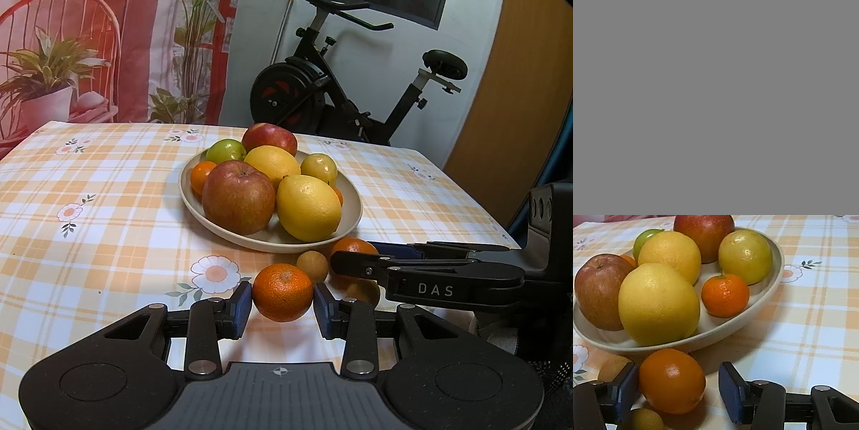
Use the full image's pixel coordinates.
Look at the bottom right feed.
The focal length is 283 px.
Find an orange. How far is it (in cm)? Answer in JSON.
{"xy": [672, 380], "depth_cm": 13.0}
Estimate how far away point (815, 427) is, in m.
0.070
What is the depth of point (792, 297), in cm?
21.6
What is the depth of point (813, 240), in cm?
28.3
